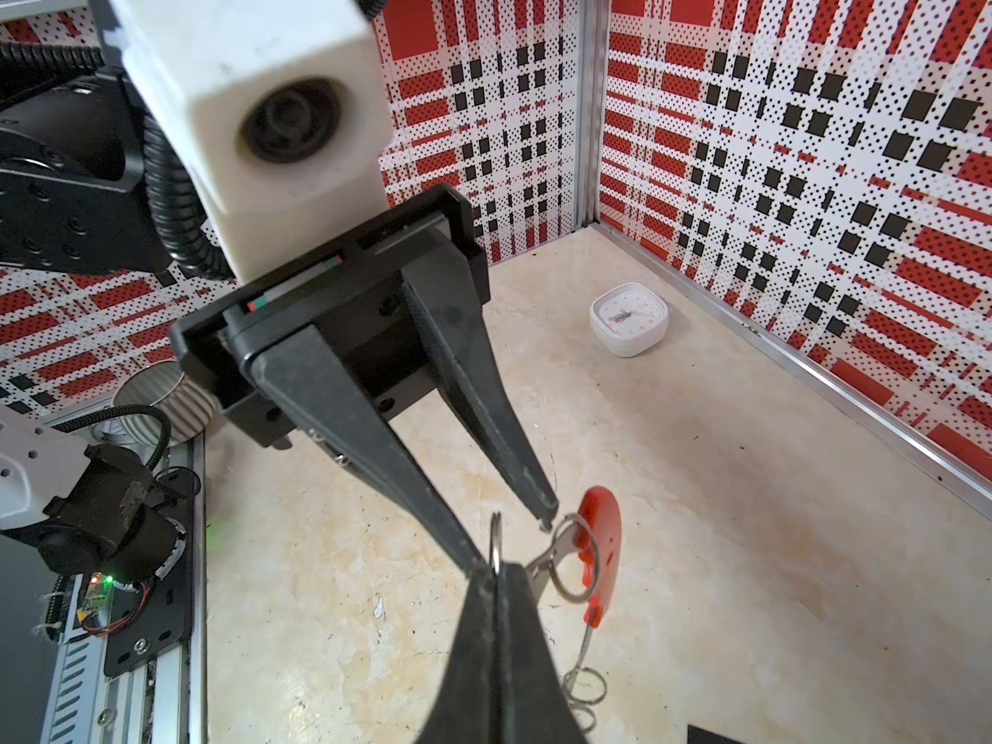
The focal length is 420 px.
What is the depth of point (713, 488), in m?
0.443
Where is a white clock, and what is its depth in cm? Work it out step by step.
Position in the image: (627, 318)
Endpoints: (607, 291), (653, 347)
Span in pixels = sqrt((653 - 607)**2 + (347 - 291)**2) = 72 px
Physical span ~ 9.8 cm
Distance = focal length * physical span / span in pixels = 420 * 9.8 / 72 = 57.2 cm
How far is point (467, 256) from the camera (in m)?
0.156
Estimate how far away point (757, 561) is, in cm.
39.2
